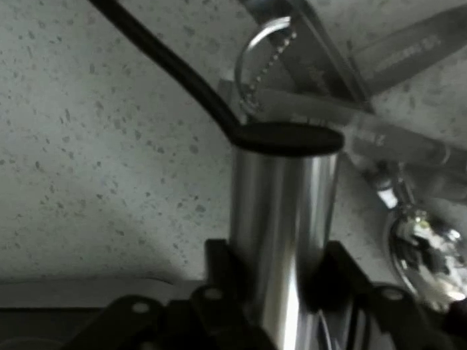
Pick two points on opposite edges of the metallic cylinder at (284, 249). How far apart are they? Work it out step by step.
True size ≈ 2.7 cm
Edges: (230, 243), (322, 254)
Size in pixels = √((322 - 230)² + (254 - 243)²) = 93 px
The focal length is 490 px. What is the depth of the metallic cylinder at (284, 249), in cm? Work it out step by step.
Distance = focal length × true size / size in pixels = 490 × 2.7 / 93 = 14.2 cm
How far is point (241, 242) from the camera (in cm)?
14.8
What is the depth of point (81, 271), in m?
0.259
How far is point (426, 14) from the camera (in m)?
0.150
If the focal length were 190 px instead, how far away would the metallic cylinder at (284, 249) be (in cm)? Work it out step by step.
Distance = focal length × true size / size in pixels = 190 × 2.7 / 93 = 5.5 cm
